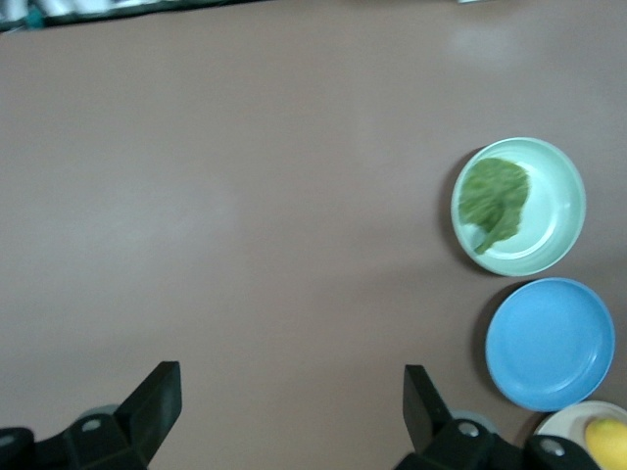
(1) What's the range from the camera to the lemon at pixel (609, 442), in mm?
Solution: Its depth is about 545 mm.
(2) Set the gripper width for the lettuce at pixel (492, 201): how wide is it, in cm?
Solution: Around 9.5 cm, I'd say.
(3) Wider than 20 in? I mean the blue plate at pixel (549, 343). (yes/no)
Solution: No
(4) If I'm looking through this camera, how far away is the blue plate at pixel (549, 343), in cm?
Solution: About 57.1 cm from the camera.
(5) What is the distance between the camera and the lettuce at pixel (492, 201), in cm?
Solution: The depth is 54.6 cm.
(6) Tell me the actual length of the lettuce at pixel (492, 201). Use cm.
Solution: I'd put the lettuce at pixel (492, 201) at 14.0 cm.
